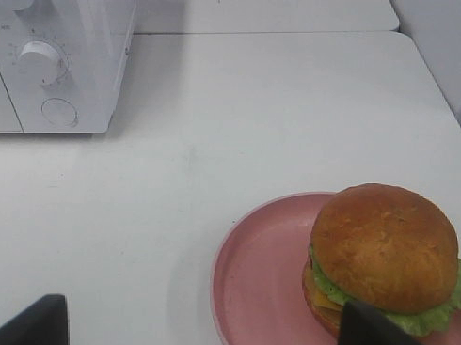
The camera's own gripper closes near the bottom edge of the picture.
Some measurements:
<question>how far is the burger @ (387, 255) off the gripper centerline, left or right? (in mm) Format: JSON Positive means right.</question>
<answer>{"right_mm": 120}</answer>
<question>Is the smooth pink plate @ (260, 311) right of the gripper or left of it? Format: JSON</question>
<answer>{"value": "right"}</answer>
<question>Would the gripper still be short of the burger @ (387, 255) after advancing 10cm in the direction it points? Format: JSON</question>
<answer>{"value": true}</answer>
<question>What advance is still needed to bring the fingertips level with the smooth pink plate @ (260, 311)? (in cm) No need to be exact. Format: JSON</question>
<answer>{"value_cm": 22}</answer>
